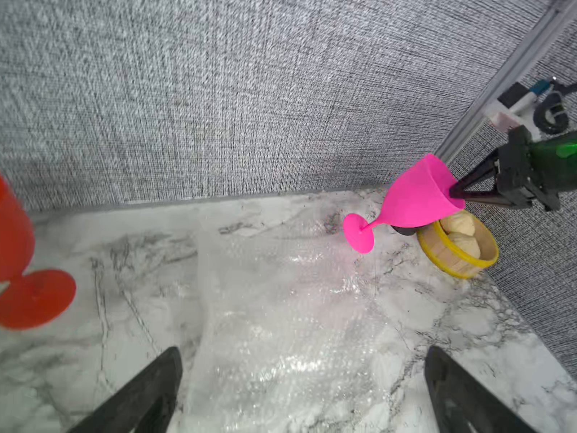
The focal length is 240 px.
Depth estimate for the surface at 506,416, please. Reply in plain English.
Depth: 5.9 centimeters.
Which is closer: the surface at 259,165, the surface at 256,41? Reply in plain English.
Looks like the surface at 256,41.
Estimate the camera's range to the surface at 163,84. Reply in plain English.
Estimated at 35.3 centimeters.
